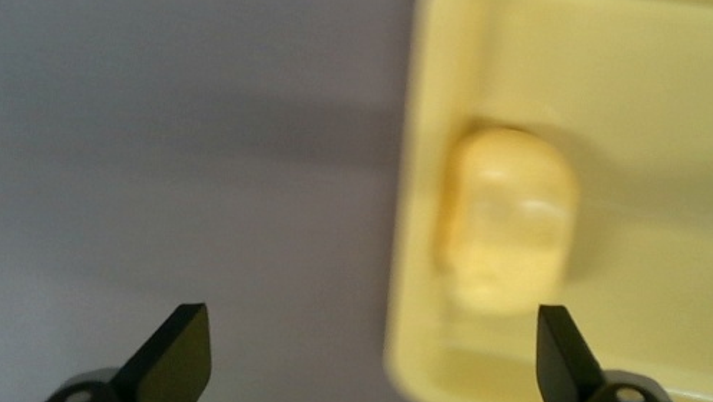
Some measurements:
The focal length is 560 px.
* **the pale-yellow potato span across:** 6.5 cm
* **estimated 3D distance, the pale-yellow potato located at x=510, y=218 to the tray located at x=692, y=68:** 10.6 cm
